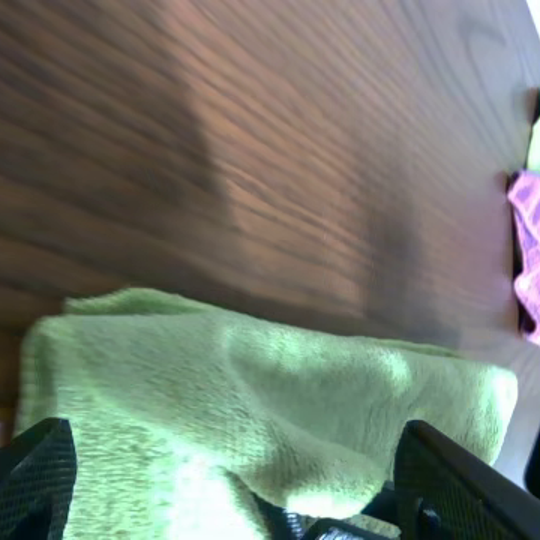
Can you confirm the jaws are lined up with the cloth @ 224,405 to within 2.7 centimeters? yes
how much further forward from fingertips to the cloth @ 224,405 Along where the gripper points, the separation between its tips and the cloth @ 224,405 is 2 centimeters.
